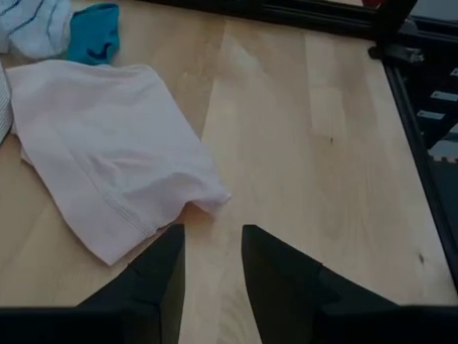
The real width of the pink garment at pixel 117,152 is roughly 17 centimeters.
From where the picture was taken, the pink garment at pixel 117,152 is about 32 centimeters away.
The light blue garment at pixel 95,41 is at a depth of 44 centimeters.
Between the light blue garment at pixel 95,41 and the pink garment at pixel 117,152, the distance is 21 centimeters.
